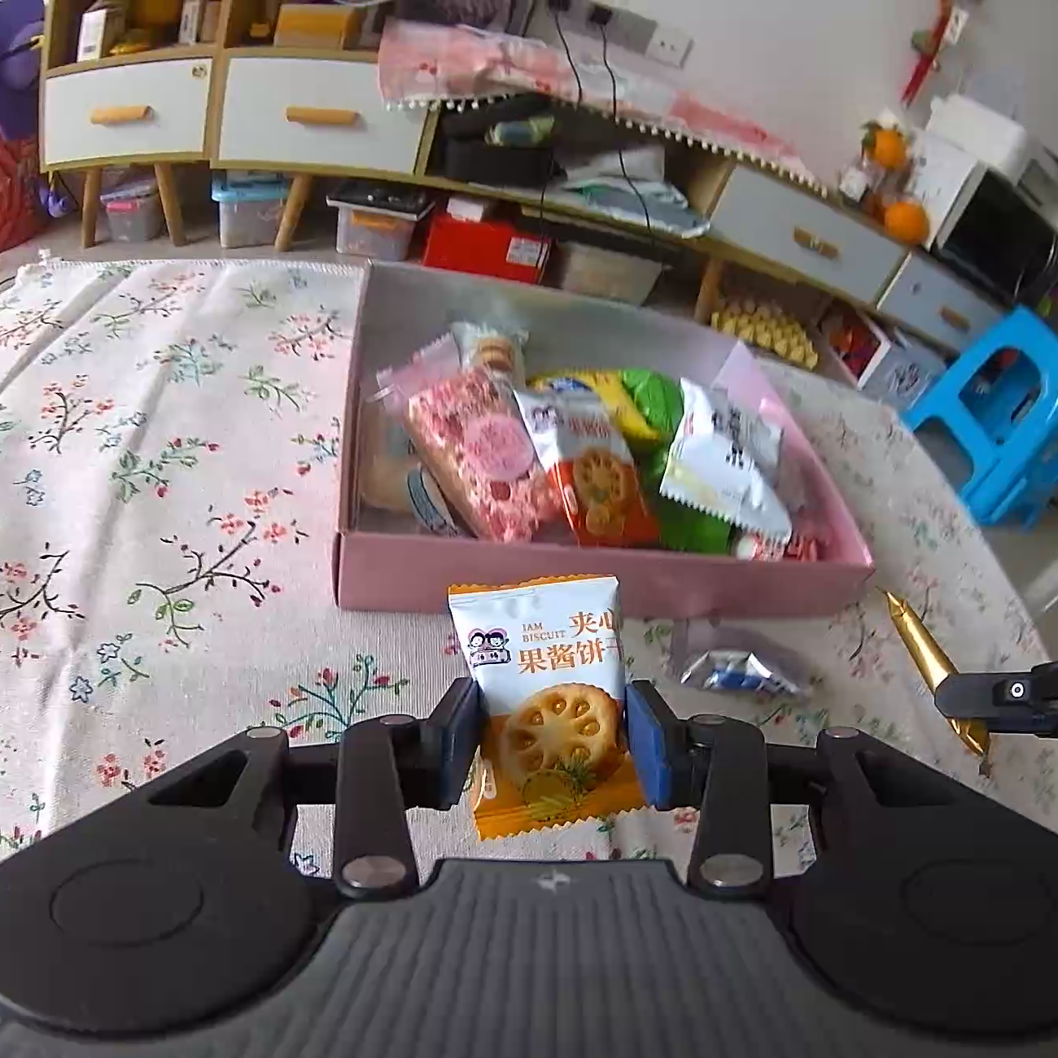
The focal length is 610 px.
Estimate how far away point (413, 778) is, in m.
0.098
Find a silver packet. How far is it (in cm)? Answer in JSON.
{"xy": [734, 670], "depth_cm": 24.3}
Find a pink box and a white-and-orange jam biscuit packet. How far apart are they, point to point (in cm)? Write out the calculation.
Pink box: at (475, 559), depth ~ 20.8 cm
White-and-orange jam biscuit packet: at (545, 692), depth ~ 13.9 cm
Offset in the image plane ~ 3.9 cm
Depth offset = 20.8 - 13.9 = 6.9 cm
Distance = sqrt(offset in the image plane**2 + depth offset**2) = sqrt(3.9**2 + 6.9**2) = 7.9 cm
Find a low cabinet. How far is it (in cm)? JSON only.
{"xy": [312, 120], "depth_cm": 75.6}
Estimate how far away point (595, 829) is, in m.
0.196
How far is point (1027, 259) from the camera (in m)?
1.008
